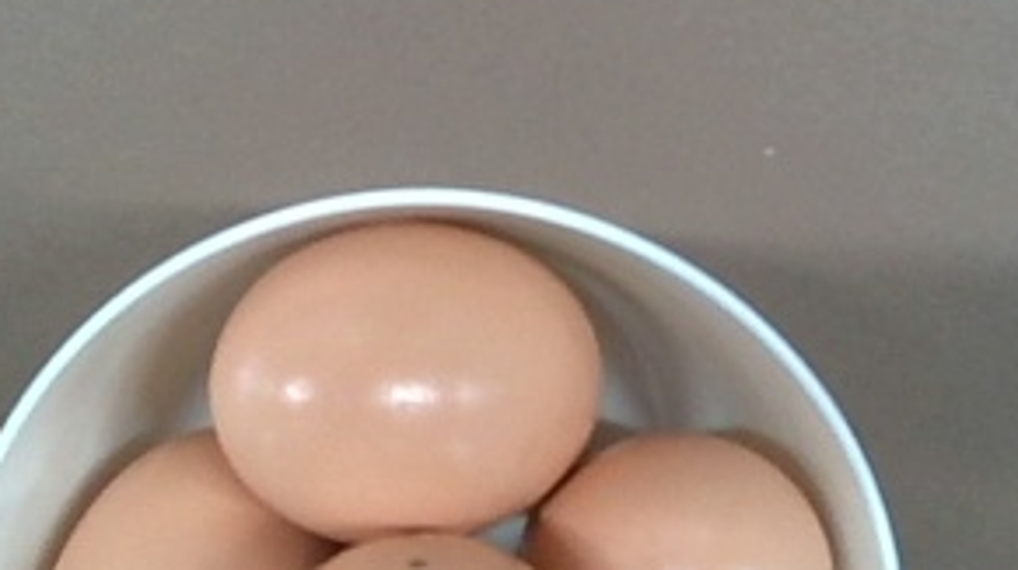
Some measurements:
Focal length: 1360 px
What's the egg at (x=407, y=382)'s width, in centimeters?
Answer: About 5.0 cm across.
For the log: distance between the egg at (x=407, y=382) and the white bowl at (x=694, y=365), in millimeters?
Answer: Looks like 47 mm.
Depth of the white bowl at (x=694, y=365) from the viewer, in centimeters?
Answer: Depth: 18.8 cm.
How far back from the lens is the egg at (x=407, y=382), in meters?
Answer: I'd estimate 0.161 m.
